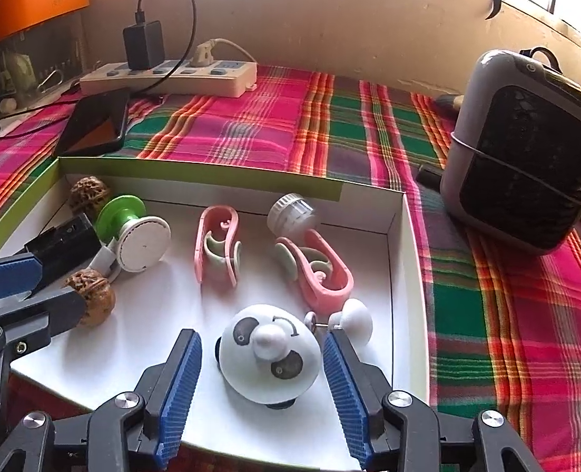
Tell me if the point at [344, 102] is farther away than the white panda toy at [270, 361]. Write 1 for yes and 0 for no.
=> 1
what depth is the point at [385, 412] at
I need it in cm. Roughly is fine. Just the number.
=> 7
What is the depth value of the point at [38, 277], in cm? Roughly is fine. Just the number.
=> 12
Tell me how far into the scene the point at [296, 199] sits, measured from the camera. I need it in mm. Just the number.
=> 177
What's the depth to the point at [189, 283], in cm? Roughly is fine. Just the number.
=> 17
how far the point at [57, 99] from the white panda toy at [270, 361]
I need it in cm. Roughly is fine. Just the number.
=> 51
